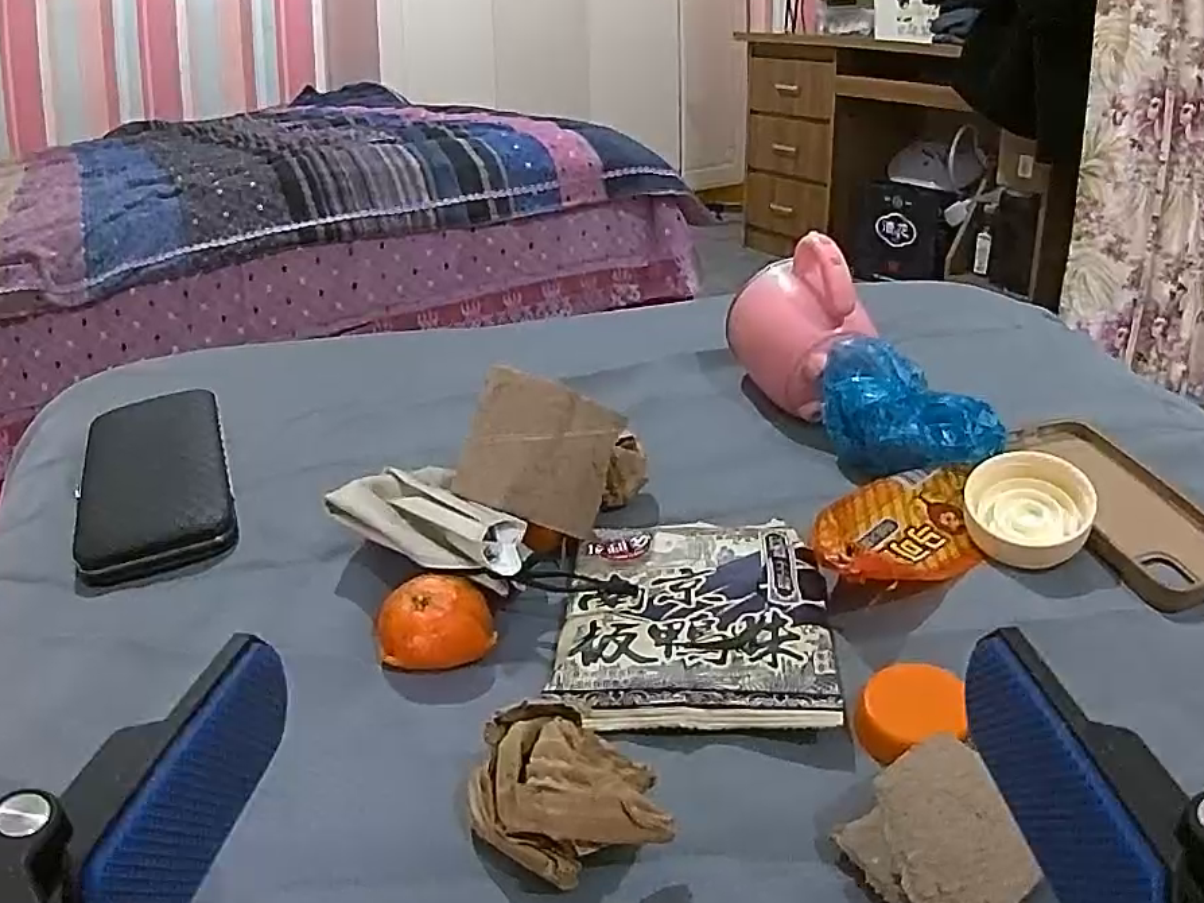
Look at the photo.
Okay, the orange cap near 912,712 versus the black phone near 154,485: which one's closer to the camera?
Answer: The orange cap.
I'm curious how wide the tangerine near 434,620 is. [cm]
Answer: 4.3cm.
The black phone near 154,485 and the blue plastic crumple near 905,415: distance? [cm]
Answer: 36.2cm.
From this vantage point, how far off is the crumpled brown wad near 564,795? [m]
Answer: 0.196m.
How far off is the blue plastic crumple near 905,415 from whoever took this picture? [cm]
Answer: 37.9cm.
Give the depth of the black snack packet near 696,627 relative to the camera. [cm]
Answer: 28.0cm.
